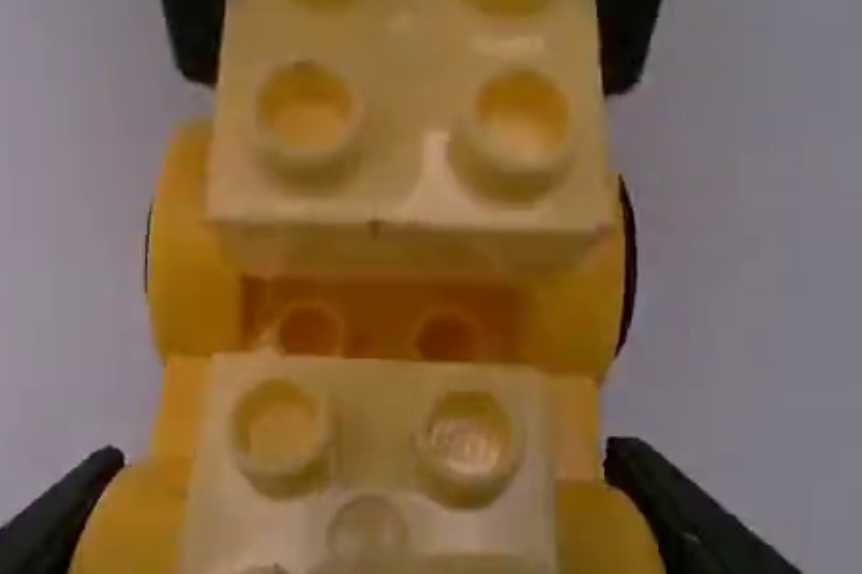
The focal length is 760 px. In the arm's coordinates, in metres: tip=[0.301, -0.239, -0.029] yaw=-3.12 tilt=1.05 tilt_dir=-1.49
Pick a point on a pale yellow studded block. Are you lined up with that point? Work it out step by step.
Pale yellow studded block: at (378, 417)
Going straight down, the gripper lands at: (369, 485)
Gap right in the image ≈ 0.005 m
Gap up in the image ≈ -0.003 m
Image right, in the arm's axes = (cos(yaw), sin(yaw)) = (cos(-3.12), sin(-3.12)) = (-1.000, -0.022)
Image up, in the arm's axes = (-sin(yaw), cos(yaw)) = (0.022, -1.000)
Move = gap right × image right + gap up × image up = 0.005 × (-1.000, -0.022) + (-0.003) × (0.022, -1.000) = (-0.005, 0.003) m
Target = tip + move = (0.301, -0.239) + (-0.005, 0.003) = (0.296, -0.236) m
Length of the move = √((-0.005)² + 0.003²) = 0.006 m
Lined up (within 0.02 m)? 0.006 < 0.02, so yes
